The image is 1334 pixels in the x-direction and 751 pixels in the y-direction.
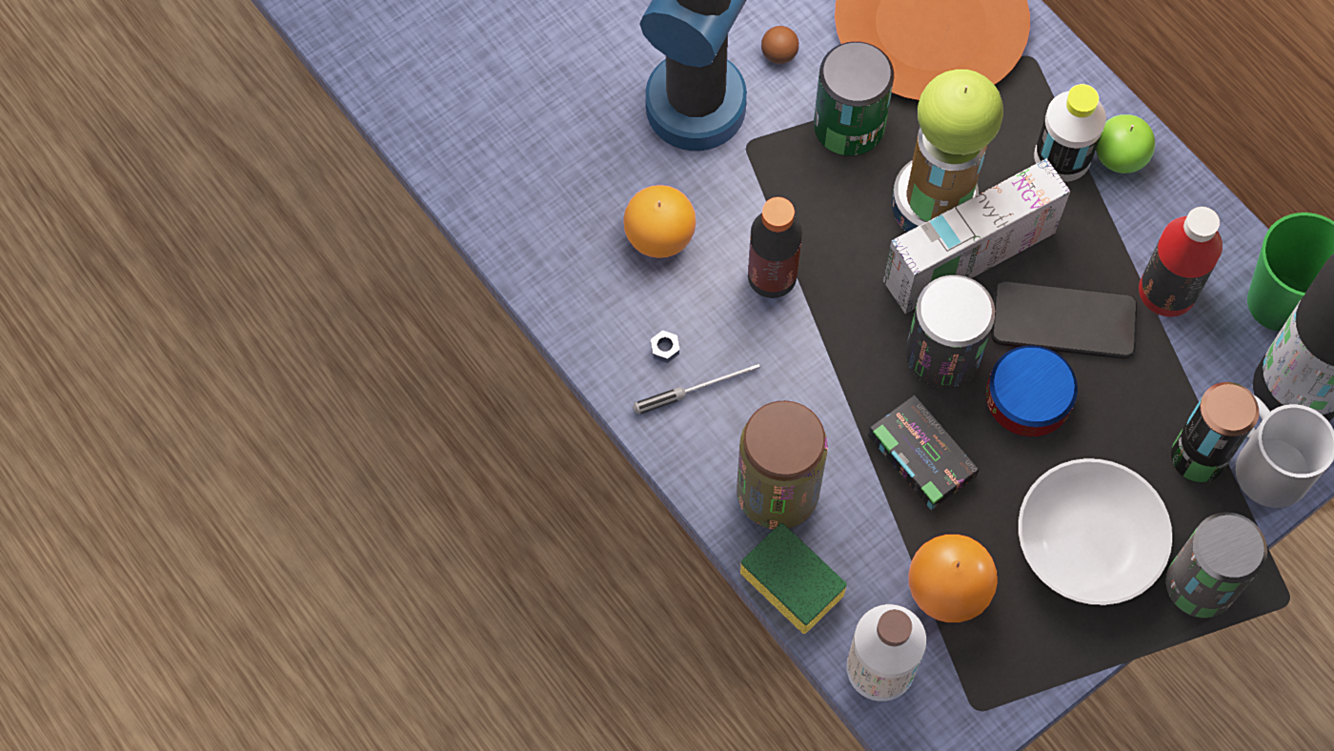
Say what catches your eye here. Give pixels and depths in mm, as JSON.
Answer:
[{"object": "cup", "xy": [1291, 263], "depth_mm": 2071}, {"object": "bottle", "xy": [1071, 131], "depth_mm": 2058}]

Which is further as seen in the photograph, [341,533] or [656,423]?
[341,533]

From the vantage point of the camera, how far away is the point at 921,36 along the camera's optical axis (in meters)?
2.202

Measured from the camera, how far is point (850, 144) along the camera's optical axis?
2.125 m

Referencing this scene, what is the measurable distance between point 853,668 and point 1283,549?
987mm

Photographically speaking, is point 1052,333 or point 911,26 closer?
point 1052,333

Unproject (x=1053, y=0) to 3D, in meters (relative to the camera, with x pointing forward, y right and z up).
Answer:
(2.753, 0.509, 0.494)

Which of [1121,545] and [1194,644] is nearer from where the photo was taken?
[1121,545]

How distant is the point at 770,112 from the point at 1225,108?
0.697 m

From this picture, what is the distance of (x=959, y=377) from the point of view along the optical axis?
2.029 metres

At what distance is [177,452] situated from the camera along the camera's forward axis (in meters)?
2.731

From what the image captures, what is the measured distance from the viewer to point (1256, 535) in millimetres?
1866

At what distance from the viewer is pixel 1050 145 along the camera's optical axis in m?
2.091

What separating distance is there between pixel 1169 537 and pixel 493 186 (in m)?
0.758

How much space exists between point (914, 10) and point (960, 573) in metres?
0.645

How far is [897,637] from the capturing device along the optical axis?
181.0cm

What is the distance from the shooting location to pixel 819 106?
210.0 centimetres

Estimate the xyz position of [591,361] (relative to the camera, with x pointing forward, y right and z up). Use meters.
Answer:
(2.067, -0.075, 0.014)
